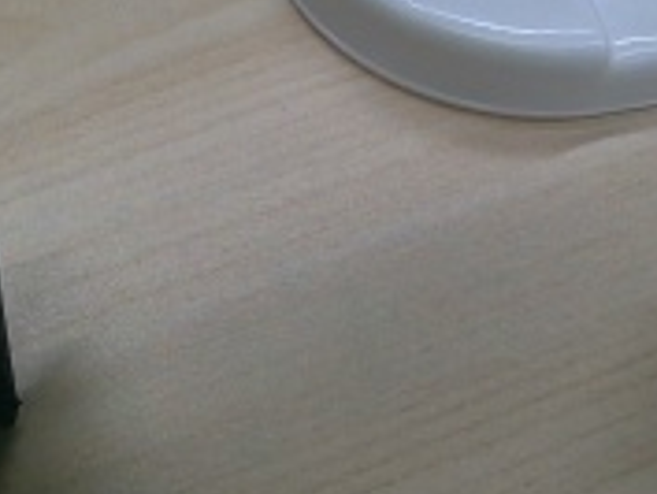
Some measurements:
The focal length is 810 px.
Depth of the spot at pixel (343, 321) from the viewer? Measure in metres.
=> 0.104m.
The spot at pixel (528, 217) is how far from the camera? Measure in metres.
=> 0.110m.
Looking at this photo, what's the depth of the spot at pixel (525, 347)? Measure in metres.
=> 0.103m.
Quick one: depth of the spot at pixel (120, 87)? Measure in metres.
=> 0.119m.
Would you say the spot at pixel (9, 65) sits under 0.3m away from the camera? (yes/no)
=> Yes.
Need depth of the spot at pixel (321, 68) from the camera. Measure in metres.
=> 0.120m.
